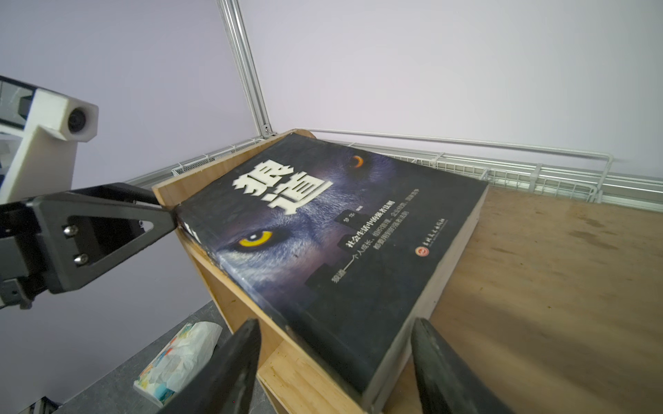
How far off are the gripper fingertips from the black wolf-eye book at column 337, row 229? around 5.7 centimeters
